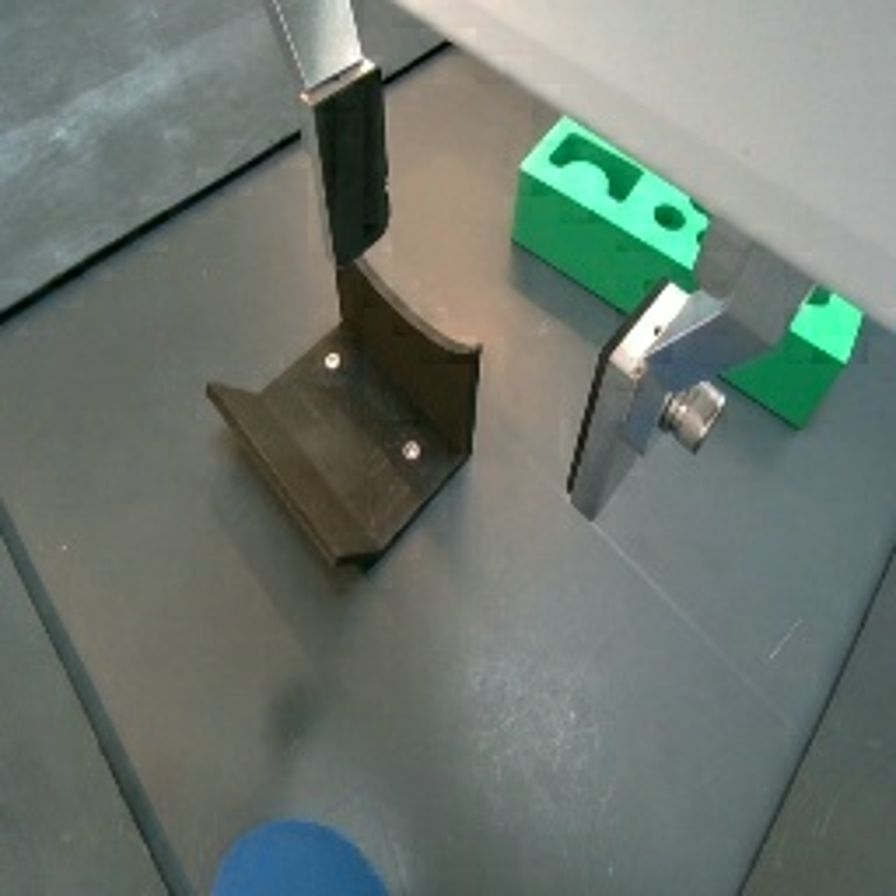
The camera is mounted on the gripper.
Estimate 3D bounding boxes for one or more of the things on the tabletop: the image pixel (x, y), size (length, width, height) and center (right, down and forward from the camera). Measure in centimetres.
1. black plastic bracket: [376, 418]; [11.7, 10.5, 6.0]; [-6.2, -1.6, 32.0] cm

